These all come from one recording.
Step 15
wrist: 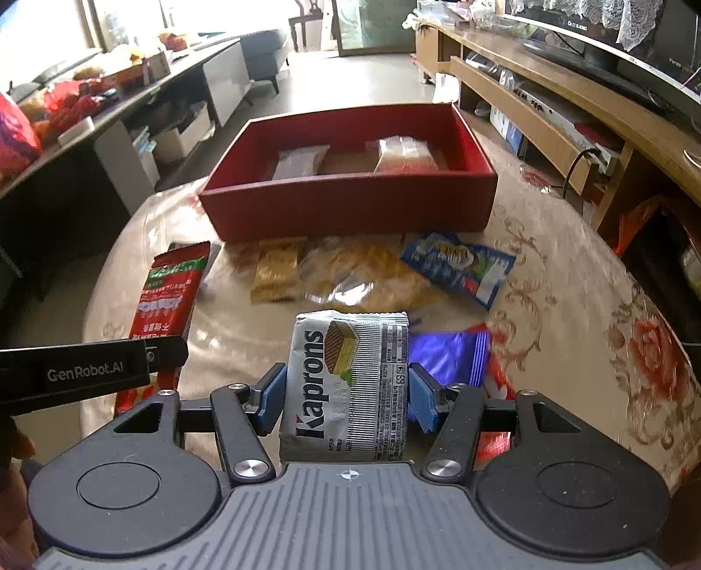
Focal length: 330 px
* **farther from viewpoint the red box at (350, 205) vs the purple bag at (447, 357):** The red box.
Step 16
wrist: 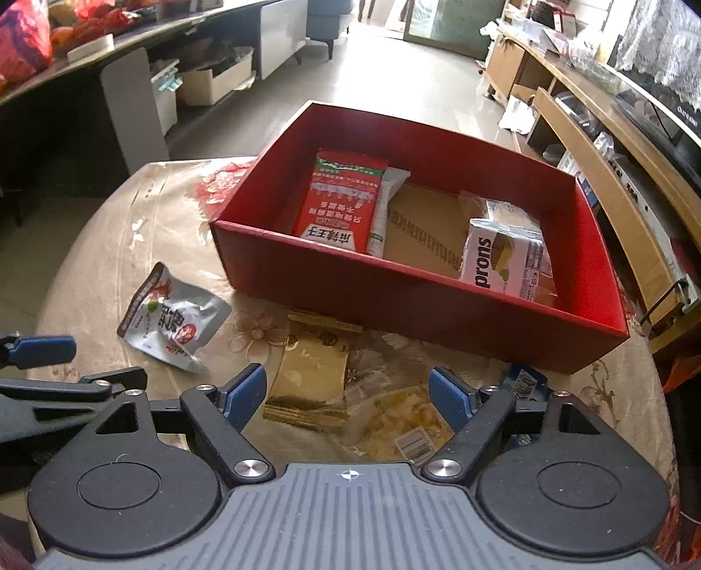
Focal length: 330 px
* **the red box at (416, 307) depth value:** 0.19m.
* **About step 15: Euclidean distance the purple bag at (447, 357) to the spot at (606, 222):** 0.39m.
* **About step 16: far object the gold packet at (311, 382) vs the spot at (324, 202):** The spot at (324, 202).
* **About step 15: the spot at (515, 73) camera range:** 0.49m.
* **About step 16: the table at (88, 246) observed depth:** 0.24m.
